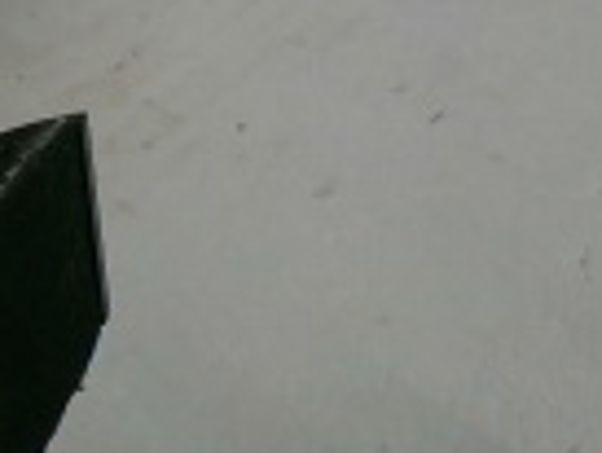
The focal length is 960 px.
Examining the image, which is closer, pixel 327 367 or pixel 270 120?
pixel 327 367

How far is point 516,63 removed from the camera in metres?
0.220

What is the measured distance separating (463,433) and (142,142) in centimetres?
10.5

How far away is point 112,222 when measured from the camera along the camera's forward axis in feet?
0.660

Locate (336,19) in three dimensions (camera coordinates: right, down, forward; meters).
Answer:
(0.010, -0.054, 0.247)

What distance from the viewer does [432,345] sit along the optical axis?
164mm

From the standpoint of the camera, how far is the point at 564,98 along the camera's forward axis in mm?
207

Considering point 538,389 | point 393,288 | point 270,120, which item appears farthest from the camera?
point 270,120

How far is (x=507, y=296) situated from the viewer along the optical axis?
0.169 meters

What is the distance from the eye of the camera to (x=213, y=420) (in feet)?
0.526

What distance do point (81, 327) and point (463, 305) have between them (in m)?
0.092

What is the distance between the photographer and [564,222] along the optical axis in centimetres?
18.0

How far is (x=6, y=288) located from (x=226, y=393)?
0.088 meters

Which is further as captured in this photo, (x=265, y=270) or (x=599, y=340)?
(x=265, y=270)

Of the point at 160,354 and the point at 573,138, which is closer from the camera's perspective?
the point at 160,354

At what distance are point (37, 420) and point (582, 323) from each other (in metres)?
0.105

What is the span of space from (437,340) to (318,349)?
0.067ft

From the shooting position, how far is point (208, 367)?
169 mm

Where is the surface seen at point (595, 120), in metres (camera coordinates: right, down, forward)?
(0.063, -0.023, 0.200)

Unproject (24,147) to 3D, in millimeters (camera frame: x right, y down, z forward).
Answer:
(-24, -7, 87)

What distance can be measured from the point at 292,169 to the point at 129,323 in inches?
1.91

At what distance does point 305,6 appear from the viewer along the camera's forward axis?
10.03 inches

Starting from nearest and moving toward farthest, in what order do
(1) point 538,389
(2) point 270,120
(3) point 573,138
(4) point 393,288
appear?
1. (1) point 538,389
2. (4) point 393,288
3. (3) point 573,138
4. (2) point 270,120
